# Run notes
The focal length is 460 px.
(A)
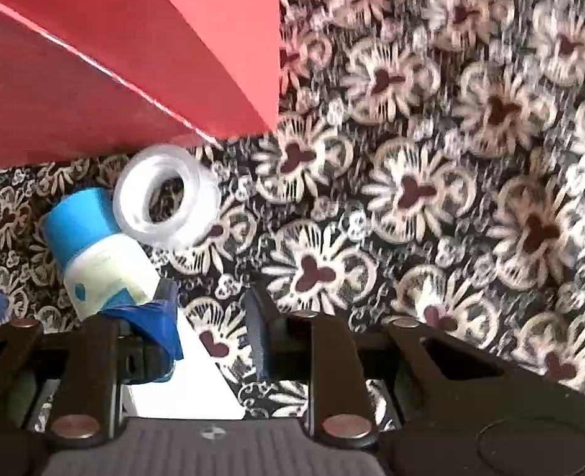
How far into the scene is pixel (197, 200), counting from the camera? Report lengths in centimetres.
about 17.5 cm
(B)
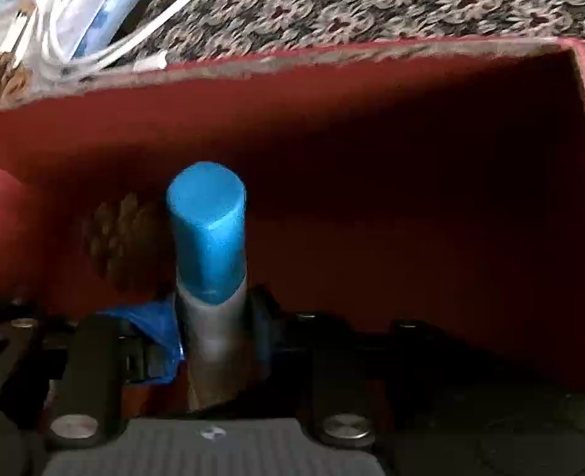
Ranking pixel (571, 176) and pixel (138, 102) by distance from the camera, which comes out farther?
pixel (138, 102)
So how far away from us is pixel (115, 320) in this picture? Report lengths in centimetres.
about 9.0 cm
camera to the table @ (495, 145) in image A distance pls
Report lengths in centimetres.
about 16.2 cm
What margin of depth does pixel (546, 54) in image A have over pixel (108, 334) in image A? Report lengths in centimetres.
about 7.8 cm
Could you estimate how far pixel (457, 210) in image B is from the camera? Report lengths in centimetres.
about 18.2 cm
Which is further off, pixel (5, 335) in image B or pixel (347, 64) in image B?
pixel (347, 64) in image B
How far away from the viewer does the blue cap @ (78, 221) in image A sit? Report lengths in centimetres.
about 18.4 cm
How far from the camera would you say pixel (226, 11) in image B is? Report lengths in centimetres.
about 31.7 cm
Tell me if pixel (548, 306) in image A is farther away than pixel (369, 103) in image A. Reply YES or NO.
NO
